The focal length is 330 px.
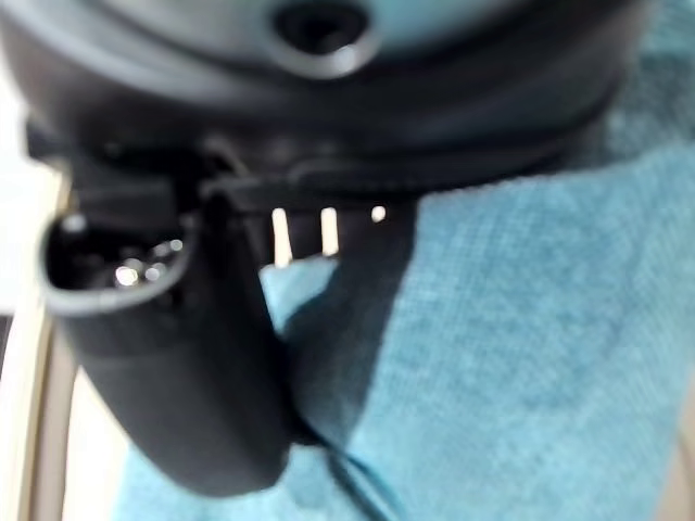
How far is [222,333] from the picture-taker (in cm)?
6.1

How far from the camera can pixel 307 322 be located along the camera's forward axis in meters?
0.085

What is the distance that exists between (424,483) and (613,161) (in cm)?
8.1

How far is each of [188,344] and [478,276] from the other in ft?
0.189

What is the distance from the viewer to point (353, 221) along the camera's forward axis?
81 mm

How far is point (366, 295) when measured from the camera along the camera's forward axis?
0.075 metres

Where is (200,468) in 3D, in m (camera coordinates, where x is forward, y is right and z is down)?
(0.069, -0.031, 0.041)

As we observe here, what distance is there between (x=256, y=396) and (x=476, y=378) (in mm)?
48

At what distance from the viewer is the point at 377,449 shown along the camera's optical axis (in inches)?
3.06

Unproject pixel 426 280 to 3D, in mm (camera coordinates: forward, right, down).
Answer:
(71, 17, 2)

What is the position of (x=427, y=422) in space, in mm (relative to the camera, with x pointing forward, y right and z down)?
(76, 19, 35)

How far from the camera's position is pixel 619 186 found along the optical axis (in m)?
0.063

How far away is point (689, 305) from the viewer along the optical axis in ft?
0.221

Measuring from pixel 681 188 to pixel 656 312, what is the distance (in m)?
0.025

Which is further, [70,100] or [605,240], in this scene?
[605,240]

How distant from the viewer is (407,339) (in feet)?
0.239

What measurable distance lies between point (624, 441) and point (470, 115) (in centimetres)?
8.1

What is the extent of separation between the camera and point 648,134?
61 millimetres

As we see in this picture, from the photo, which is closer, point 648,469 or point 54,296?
point 54,296

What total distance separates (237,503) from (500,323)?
0.297ft
